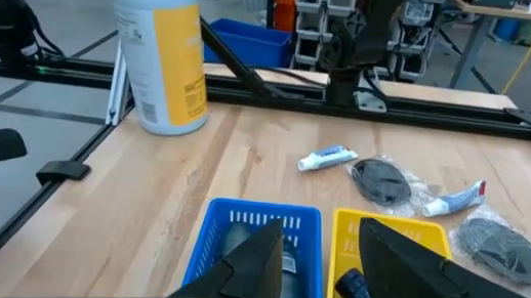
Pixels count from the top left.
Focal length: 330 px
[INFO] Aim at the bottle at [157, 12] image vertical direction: Up
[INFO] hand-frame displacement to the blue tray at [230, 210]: Left: 7 centimetres / down: 10 centimetres / forward: 21 centimetres
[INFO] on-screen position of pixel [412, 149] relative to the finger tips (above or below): Above
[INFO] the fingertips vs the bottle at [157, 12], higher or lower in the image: Lower
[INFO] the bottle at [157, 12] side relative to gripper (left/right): Left
